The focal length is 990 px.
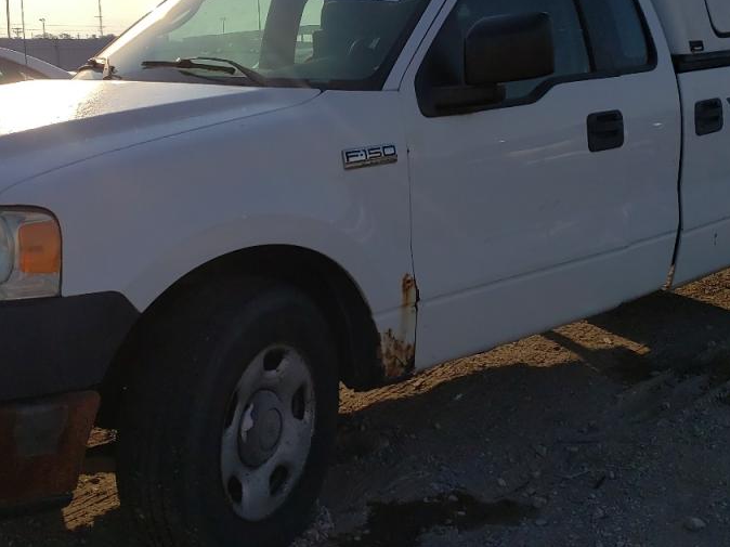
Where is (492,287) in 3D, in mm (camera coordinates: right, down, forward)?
(461, 48, 3611)

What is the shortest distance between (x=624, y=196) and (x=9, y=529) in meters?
2.65

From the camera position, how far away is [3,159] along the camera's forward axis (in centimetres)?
258

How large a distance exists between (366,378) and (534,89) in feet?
4.14

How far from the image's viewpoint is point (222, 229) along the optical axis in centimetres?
274

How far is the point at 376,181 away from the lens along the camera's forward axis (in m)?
3.15

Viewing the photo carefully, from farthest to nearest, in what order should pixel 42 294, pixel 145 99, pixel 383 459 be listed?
pixel 383 459 → pixel 145 99 → pixel 42 294

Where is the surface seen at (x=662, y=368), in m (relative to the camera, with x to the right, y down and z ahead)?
(1.48, 0.47, 5.01)

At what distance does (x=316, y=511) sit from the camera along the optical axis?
3.47m

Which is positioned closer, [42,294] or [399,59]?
[42,294]

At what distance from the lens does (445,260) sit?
3418 mm

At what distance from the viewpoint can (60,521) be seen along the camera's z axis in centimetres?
347

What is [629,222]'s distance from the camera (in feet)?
13.6

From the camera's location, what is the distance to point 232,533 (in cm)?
291

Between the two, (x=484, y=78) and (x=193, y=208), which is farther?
(x=484, y=78)

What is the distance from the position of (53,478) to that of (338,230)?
42.5 inches

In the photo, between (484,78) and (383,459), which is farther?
(383,459)

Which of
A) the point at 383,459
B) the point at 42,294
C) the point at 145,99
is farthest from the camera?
the point at 383,459

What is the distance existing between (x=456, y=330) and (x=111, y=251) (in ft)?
4.66

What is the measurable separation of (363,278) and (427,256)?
30 centimetres

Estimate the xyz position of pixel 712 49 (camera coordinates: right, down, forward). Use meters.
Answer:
(1.62, -1.05, 4.60)

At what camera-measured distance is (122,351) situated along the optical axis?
2770mm

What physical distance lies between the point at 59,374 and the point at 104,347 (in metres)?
0.13
